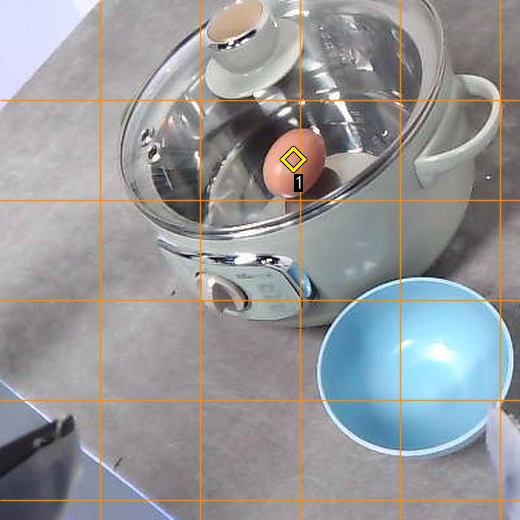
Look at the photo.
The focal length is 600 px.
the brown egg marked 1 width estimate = 1.7 in
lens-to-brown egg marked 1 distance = 17.6 in
